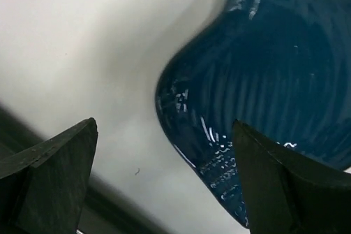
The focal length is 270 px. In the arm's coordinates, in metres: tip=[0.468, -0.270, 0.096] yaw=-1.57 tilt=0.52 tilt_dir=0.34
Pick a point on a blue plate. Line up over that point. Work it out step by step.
Blue plate: pixel (292, 58)
Where the gripper would land: (180, 91)
Error right in the image: about 0.075 m
Error up in the image: about 0.025 m
Image right, in the arm's axes = (cos(yaw), sin(yaw)) = (cos(-1.57), sin(-1.57)) = (0.001, -1.000)
Image up, in the arm's axes = (-sin(yaw), cos(yaw)) = (1.000, 0.001)
Move = error right * image right + error up * image up = 0.075 * (0.001, -1.000) + 0.025 * (1.000, 0.001) = (0.025, -0.075) m
New position = tip + move = (0.468, -0.270) + (0.025, -0.075) = (0.493, -0.345) m
Distance to move = sqrt(0.025^2 + (-0.075)^2) = 0.079 m
Lined up to begin with (within 0.02 m)? 0.079 >= 0.02, so no
